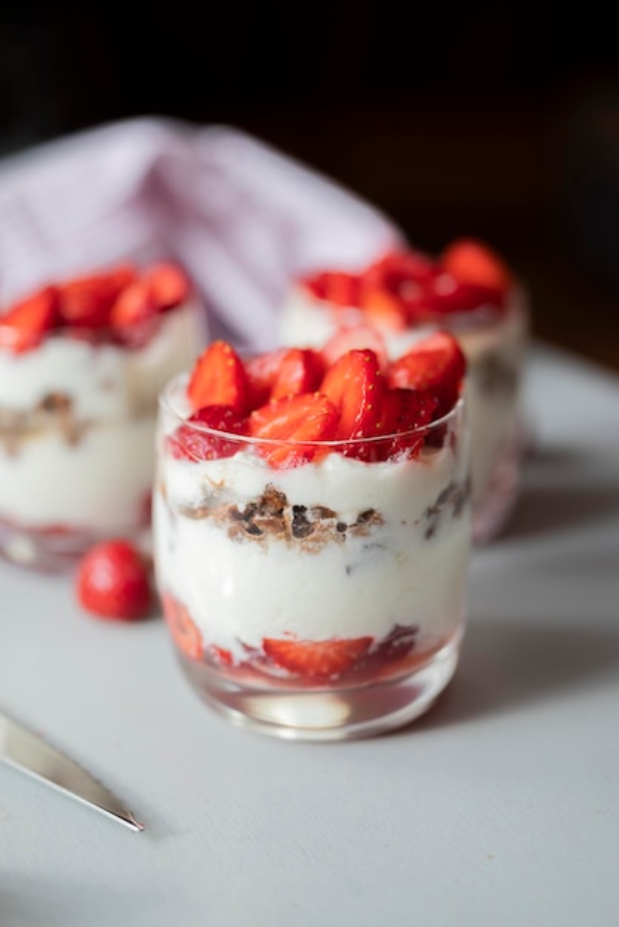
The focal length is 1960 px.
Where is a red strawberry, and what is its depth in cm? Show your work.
Location: (317, 655)
Endpoints: (267, 655), (365, 655)
Apparent size = 365 - 267 = 98 px
Real size: about 2.4 cm
Depth = focal length * real size / apparent size = 1960 * 2.4 / 98 = 48.0 cm
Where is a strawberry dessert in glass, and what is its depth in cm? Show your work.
Location: (316, 532)
Endpoints: (313, 736), (316, 351)
Apparent size = sqrt((316 - 313)^2 + (736 - 351)^2) = 385 px
Real size: about 9.6 cm
Depth = focal length * real size / apparent size = 1960 * 9.6 / 385 = 48.9 cm
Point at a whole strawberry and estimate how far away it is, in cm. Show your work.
Location: (114, 581)
Endpoints: (101, 542), (129, 619)
Apparent size = sqrt((129 - 101)^2 + (619 - 542)^2) = 82 px
Real size: about 2.4 cm
Depth = focal length * real size / apparent size = 1960 * 2.4 / 82 = 57.4 cm
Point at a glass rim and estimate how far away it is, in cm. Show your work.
Location: (299, 443)
Endpoints: (160, 410), (459, 416)
Apparent size = sqrt((459 - 160)^2 + (416 - 410)^2) = 299 px
Real size: about 7.7 cm
Depth = focal length * real size / apparent size = 1960 * 7.7 / 299 = 50.5 cm
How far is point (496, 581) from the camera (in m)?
0.598
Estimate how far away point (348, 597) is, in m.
0.486
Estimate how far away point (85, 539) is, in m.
0.606
